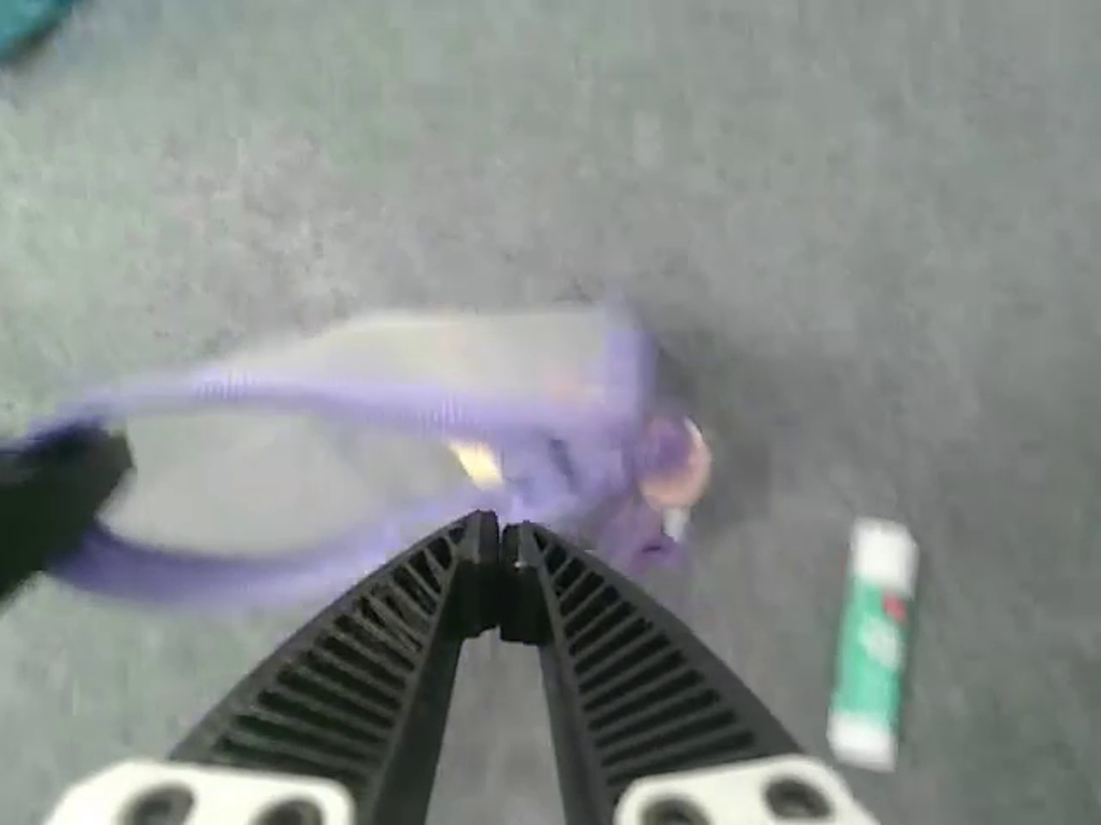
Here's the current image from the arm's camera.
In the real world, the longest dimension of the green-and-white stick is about 8.9 cm.
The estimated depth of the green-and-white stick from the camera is 28.6 cm.
